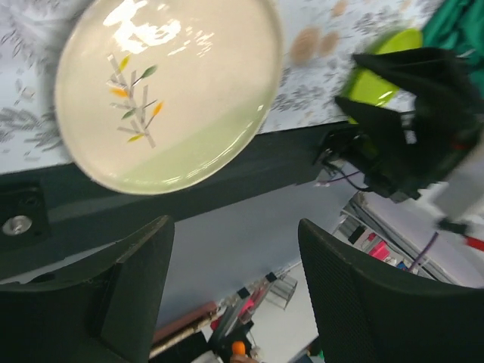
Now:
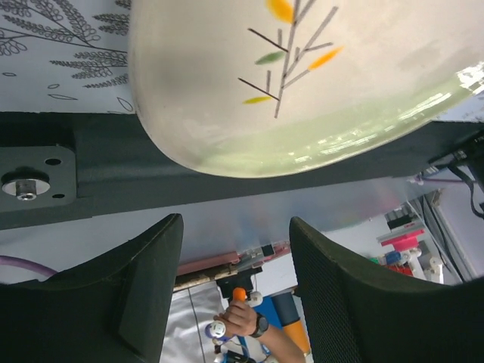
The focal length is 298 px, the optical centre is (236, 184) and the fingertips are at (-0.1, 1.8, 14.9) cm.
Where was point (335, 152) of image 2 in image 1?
[213, 164]
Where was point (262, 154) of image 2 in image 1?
[160, 174]
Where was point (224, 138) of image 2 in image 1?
[128, 166]
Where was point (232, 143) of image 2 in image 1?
[135, 168]
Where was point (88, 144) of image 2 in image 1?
[51, 190]
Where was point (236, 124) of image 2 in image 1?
[131, 155]
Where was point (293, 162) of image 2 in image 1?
[187, 177]
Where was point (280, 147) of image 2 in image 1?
[169, 166]
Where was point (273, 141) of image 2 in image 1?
[161, 162]
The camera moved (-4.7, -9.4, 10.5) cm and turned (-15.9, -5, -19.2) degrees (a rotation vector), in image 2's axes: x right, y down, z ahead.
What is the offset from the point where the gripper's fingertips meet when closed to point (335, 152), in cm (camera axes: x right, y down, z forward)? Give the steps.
In image 1: (213, 164)
Lens distortion: small
Without the rotation = (213, 164) rotated by (15.9, 5, 19.2) degrees = (261, 76)
Shift in y = 76 − 152 = -76 px
Pixels from centre = 76 − 184 = -108 px
Depth = (focal length × move down − pixels from centre × move ahead) ÷ shift = (298 × (-9.4) − (-108) × 10.5) ÷ (-76) = (-2801.2 − (-1134)) ÷ (-76) = -1667.2 ÷ (-76) = 21.9 cm
Right of the camera = (x − centre x) × depth ÷ focal length = (335 − 236) × 21.9 ÷ 298 = 7.3 cm
Down from the camera = (y − centre y) × depth ÷ focal length = (152 − 184) × 21.9 ÷ 298 = -2.4 cm
Offset = (right, down, depth) − fingertips = (7.3, -2.4, 21.9) − (-0.1, 1.8, 14.9) = (7.4, -4.2, 7.0) cm
Is that point where the fingertips would close? no
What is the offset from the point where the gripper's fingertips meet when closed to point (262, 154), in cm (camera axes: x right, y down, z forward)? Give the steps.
In image 1: (160, 174)
Lens distortion: small
Without the rotation = (160, 174) rotated by (15.9, 5, 19.2) degrees = (205, 69)
Shift in y = 69 − 154 = -85 px
Pixels from centre = 69 − 184 = -115 px
Depth = (focal length × move down − pixels from centre × move ahead) ÷ shift = (298 × (-9.4) − (-115) × 10.5) ÷ (-85) = (-2801.2 − (-1207.5)) ÷ (-85) = -1593.7 ÷ (-85) = 18.7 cm
Right of the camera = (x − centre x) × depth ÷ focal length = (262 − 236) × 18.7 ÷ 298 = 1.6 cm
Down from the camera = (y − centre y) × depth ÷ focal length = (154 − 184) × 18.7 ÷ 298 = -1.9 cm
Offset = (right, down, depth) − fingertips = (1.6, -1.9, 18.7) − (-0.1, 1.8, 14.9) = (1.7, -3.7, 3.8) cm
Is that point where the fingertips would close? no
